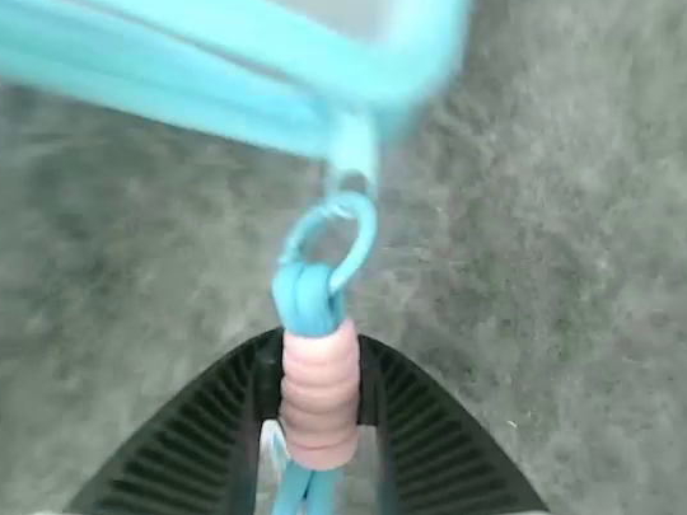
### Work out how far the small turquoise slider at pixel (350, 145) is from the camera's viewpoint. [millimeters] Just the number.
121

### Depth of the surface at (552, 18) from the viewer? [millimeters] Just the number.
179

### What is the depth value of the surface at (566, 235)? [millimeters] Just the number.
191

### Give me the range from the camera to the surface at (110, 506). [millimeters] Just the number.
78

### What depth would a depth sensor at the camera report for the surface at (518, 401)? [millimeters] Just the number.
199

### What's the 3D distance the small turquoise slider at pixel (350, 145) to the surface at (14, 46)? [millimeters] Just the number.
68

